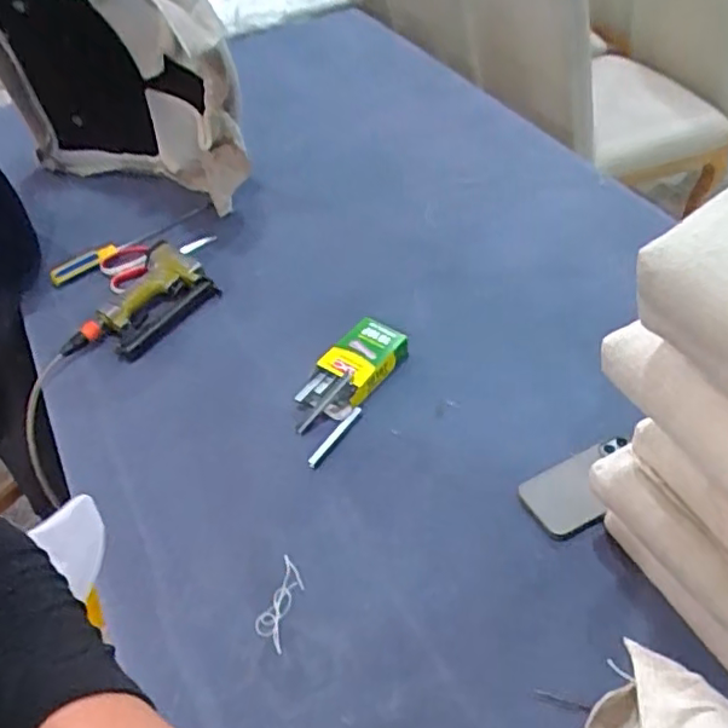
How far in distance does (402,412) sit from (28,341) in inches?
24.38

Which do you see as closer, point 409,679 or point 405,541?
point 409,679

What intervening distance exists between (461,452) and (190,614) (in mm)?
368

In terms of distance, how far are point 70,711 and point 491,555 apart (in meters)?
0.558

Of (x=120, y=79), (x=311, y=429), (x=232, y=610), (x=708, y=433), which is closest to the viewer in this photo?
(x=708, y=433)

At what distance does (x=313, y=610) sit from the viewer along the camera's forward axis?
0.746m

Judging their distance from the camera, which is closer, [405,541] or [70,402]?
[405,541]

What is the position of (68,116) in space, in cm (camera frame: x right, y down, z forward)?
(-56.0, -46.9, 131.4)

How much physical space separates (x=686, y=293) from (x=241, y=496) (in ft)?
1.974

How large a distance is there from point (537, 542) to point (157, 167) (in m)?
1.004

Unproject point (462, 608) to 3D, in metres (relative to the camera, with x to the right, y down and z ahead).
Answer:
(0.105, 0.261, 0.738)

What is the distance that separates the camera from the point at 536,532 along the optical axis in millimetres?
777

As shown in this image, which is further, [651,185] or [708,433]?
[651,185]

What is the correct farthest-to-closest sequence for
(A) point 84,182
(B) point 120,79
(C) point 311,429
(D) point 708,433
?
(A) point 84,182 → (B) point 120,79 → (C) point 311,429 → (D) point 708,433

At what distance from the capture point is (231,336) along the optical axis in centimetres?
103.2

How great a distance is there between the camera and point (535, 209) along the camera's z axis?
1.196m

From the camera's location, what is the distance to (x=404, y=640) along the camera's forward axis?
2.340 feet

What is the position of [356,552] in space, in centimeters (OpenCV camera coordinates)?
(-0.9, 21.3, 78.4)

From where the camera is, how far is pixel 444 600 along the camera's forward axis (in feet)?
2.444

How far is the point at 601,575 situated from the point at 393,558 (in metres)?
0.221

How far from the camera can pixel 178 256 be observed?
1104 mm

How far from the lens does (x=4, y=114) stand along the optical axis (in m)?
1.694

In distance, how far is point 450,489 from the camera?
0.830m
